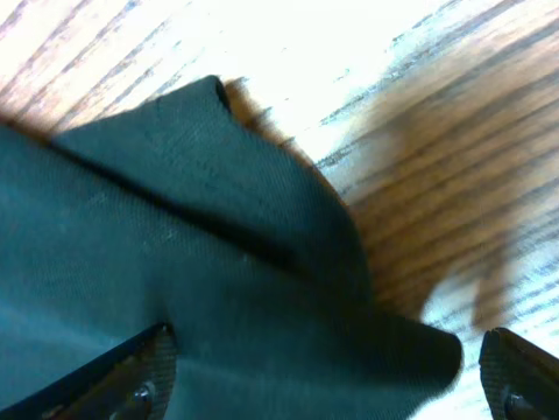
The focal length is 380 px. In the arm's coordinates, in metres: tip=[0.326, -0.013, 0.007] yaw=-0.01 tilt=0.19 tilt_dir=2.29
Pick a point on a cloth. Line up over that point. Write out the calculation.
Cloth: pixel (148, 222)
Going straight down, the gripper lands at: (328, 336)
Gap right in the image ≈ -0.048 m
Gap up in the image ≈ 0.029 m
Image right, in the arm's axes = (cos(yaw), sin(yaw)) = (cos(-0.01), sin(-0.01)) = (1.000, -0.010)
Image up, in the arm's axes = (-sin(yaw), cos(yaw)) = (0.010, 1.000)
Move = gap right × image right + gap up × image up = -0.048 × (1.000, -0.010) + 0.029 × (0.010, 1.000) = (-0.048, 0.029) m
Goal = tip + move = (0.326, -0.013) + (-0.048, 0.029) = (0.278, 0.016) m
Distance to move = √((-0.048)² + 0.029²) = 0.056 m
Already lined up (within 0.02 m)? 0.056 ≥ 0.02, so no
